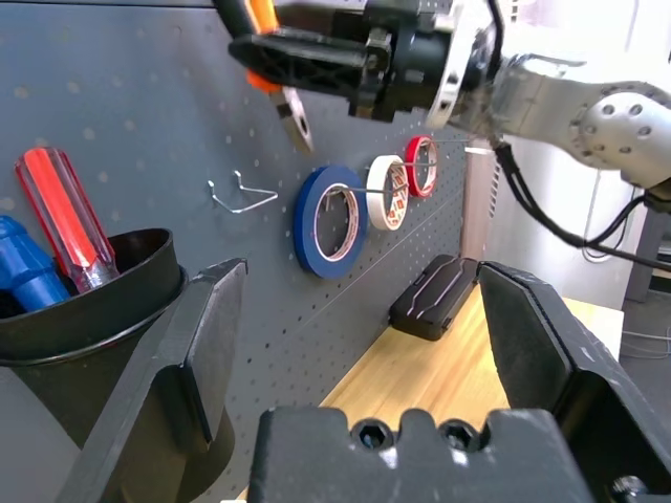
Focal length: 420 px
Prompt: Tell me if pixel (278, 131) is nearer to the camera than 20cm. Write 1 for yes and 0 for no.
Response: 0

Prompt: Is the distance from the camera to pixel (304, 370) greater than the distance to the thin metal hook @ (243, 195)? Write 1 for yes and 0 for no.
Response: 1

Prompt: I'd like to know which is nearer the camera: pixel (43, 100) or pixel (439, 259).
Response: Pixel (43, 100)

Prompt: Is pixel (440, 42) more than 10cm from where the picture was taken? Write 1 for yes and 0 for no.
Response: 1

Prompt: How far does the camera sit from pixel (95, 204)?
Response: 24.1cm

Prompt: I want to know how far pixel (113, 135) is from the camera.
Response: 24.1cm

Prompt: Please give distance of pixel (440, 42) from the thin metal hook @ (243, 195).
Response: 18.5cm

